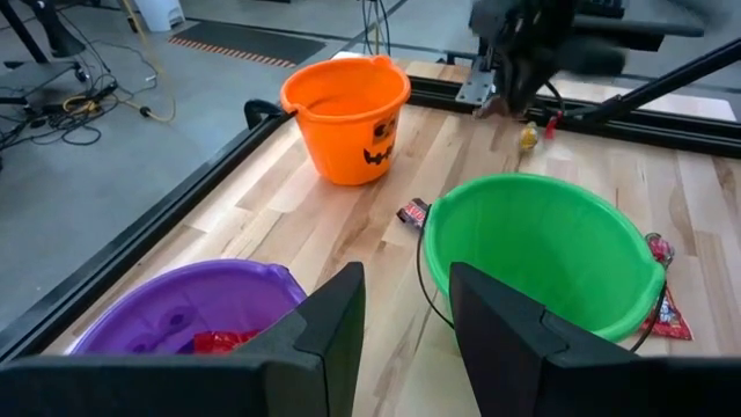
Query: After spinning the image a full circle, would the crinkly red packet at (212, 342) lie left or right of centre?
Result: left
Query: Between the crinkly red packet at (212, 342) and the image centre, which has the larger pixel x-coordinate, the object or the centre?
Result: the centre
